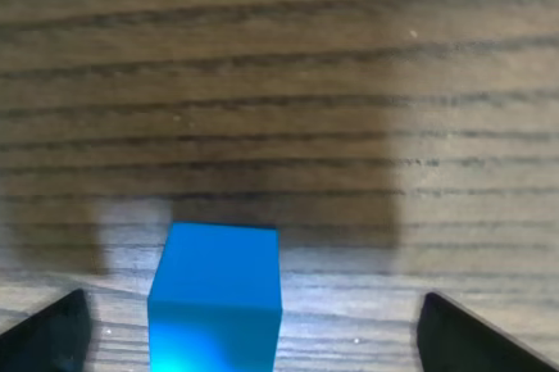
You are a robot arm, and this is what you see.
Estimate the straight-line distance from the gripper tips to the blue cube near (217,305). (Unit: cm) 2.1
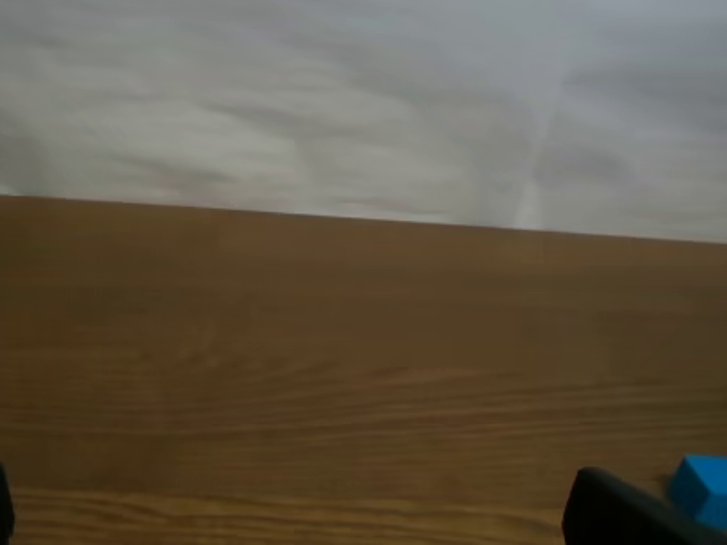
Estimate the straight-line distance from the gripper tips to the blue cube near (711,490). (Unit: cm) 31.0
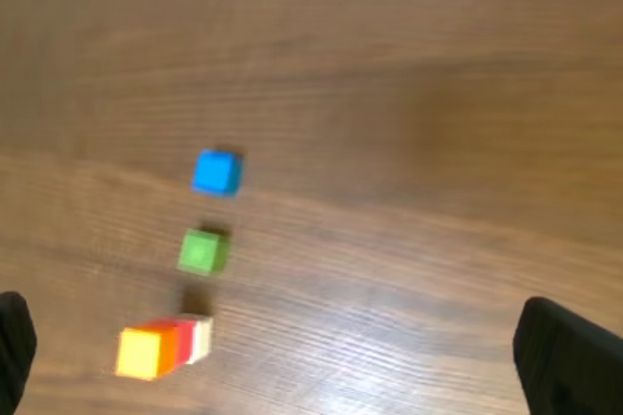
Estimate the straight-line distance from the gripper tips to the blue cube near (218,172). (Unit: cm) 27.7
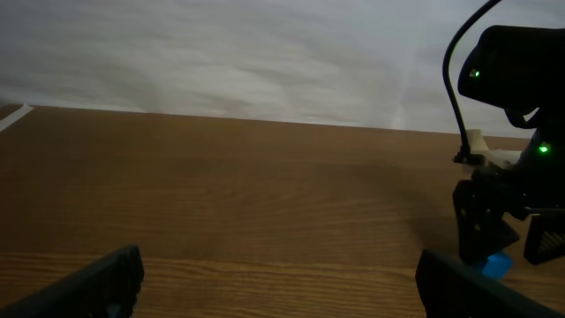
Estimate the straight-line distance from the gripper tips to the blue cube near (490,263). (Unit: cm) 31.2
